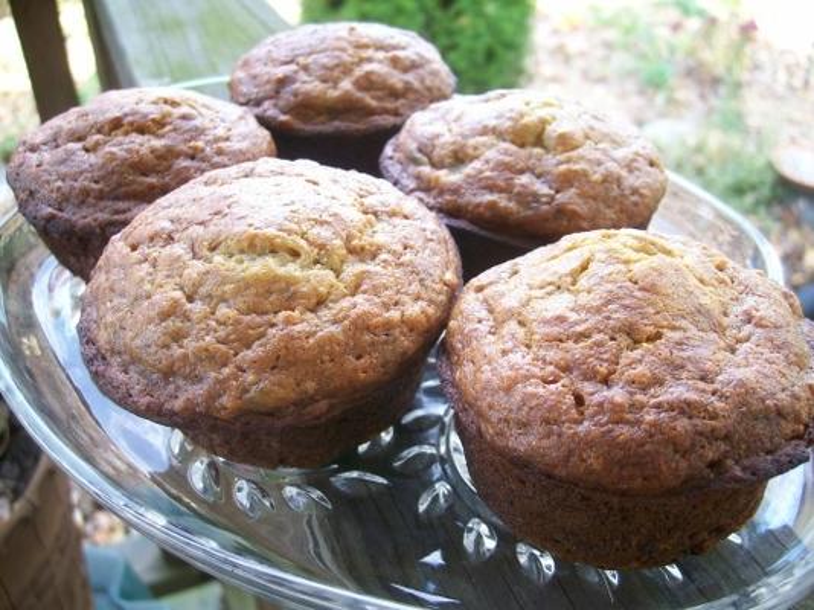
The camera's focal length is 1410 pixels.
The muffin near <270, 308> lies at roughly 280 mm from the camera.
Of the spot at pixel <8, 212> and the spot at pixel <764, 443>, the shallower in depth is the spot at pixel <764, 443>.
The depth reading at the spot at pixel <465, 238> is 330 mm.
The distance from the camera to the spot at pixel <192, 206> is 301 mm.
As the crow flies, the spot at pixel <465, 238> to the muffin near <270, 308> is 67 mm.
